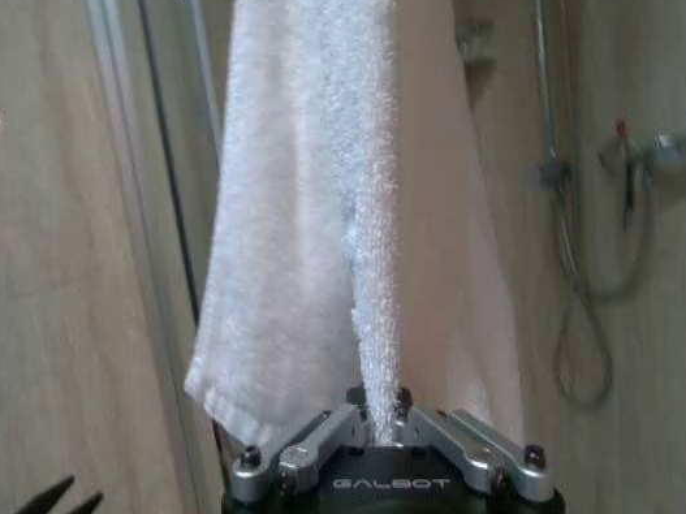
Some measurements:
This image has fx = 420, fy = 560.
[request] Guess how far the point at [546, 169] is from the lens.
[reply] about 94.4 centimetres
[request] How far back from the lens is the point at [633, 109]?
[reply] about 78.1 centimetres
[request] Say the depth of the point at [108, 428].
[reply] about 82.6 centimetres
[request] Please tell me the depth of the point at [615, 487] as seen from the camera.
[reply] about 91.6 centimetres
